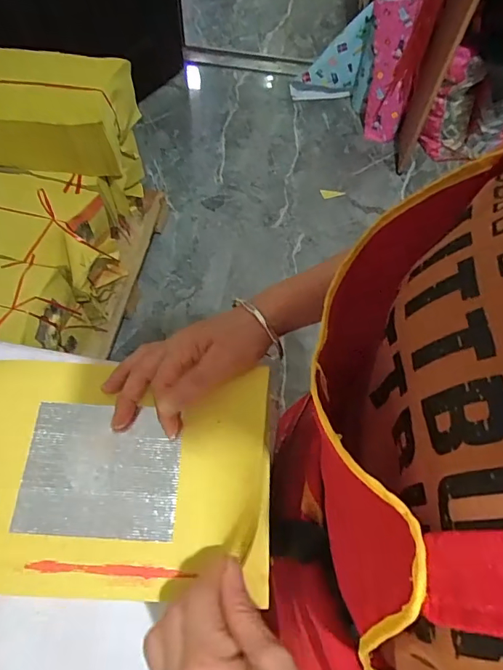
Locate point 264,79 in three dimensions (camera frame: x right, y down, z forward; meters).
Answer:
(0.053, -1.140, 2.008)

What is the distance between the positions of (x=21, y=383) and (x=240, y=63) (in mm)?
2094

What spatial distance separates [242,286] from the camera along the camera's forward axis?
147.1 cm

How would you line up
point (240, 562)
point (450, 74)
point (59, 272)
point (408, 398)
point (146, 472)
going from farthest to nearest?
1. point (450, 74)
2. point (59, 272)
3. point (146, 472)
4. point (240, 562)
5. point (408, 398)

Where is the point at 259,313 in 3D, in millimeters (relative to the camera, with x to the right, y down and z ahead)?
(5, -17, 357)

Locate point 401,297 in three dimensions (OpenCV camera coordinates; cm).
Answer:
(6.4, -1.7, 20.2)

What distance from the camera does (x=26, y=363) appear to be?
361 millimetres

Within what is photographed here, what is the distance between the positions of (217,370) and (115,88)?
102.5 cm

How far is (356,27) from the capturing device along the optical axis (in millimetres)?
1698

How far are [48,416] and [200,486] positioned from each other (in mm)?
127

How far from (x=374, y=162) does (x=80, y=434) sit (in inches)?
68.31

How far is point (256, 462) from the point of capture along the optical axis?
32.4 cm

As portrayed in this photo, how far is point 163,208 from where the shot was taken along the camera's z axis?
154.2 centimetres

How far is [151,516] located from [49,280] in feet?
2.631

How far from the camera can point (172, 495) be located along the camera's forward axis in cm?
33.4

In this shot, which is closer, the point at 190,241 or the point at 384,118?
the point at 190,241

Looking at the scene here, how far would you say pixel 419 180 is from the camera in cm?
177.7

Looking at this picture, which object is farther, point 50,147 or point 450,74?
point 450,74

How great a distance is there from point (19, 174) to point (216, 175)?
770 millimetres

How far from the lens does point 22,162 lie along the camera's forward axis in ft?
3.597

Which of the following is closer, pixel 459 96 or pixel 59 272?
pixel 59 272

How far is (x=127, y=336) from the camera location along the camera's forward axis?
1422 millimetres

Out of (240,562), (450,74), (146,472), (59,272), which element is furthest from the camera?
(450,74)
